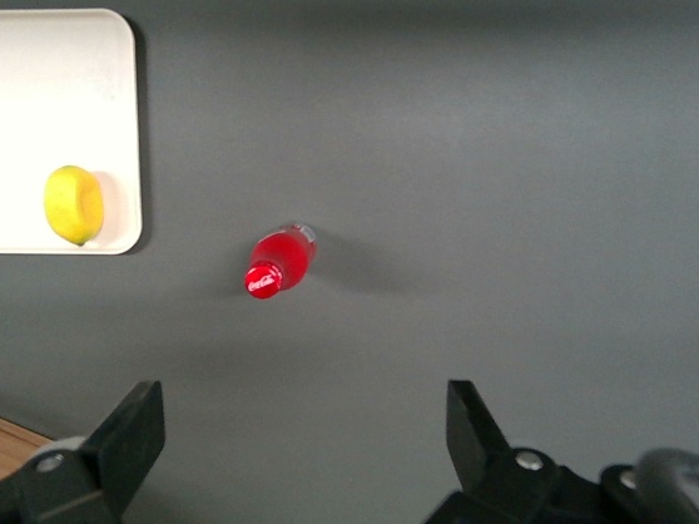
1. If a right-to-left scan line sweeps across the photo, does it pass the gripper before or after the yellow lemon? Return JSON.
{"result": "before"}
2. To give the yellow lemon more sideways clearance from the bottle at (281, 257), which way should the yellow lemon be slid in the image, right or left? Return JSON.
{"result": "left"}
